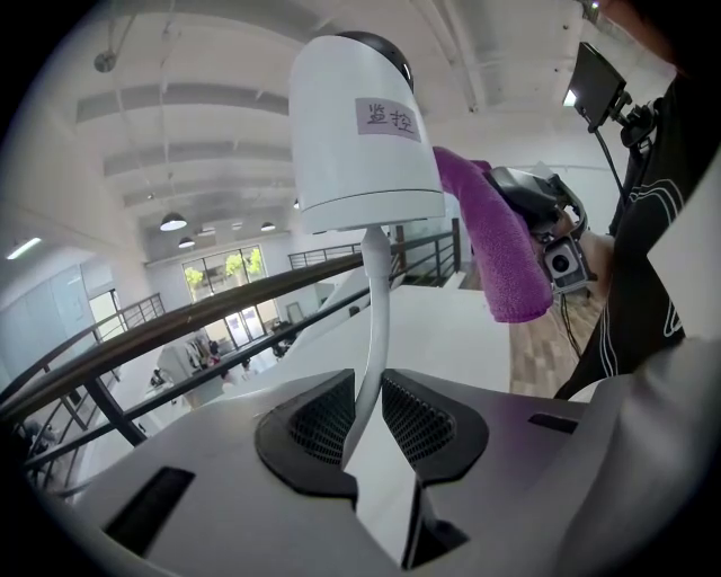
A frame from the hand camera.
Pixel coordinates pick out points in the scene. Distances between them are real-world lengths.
Pixel (427, 352) lies at a distance from pixel (247, 318) of about 30.0 feet.
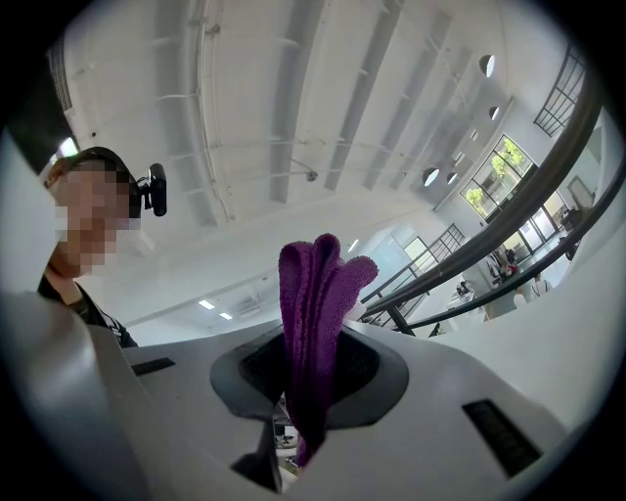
Pixel (433, 173) lies at a distance from pixel (194, 280) of about 19.1 feet.
